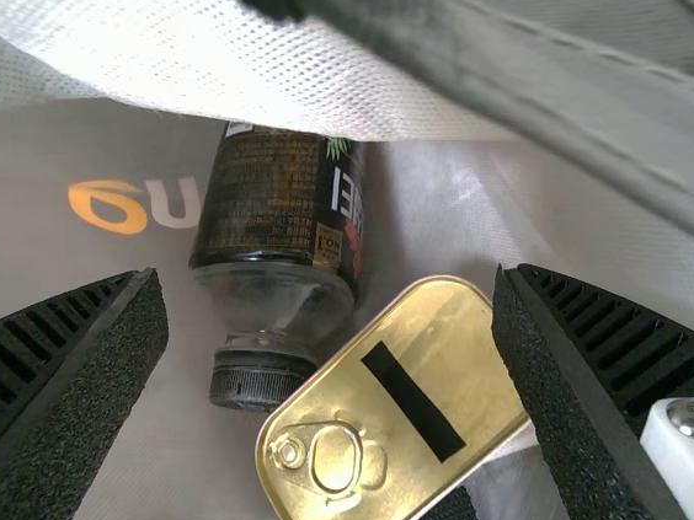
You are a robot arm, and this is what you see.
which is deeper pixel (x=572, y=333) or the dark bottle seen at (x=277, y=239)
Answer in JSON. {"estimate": "dark bottle seen at (x=277, y=239)"}
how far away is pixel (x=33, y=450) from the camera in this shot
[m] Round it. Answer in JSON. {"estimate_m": 0.07}
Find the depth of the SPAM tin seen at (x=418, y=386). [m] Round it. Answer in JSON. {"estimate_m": 0.17}
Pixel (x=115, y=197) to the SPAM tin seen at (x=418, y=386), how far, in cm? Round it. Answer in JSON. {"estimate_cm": 18}
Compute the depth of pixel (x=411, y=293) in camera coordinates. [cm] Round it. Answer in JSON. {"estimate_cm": 18}
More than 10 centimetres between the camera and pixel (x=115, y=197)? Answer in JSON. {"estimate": true}
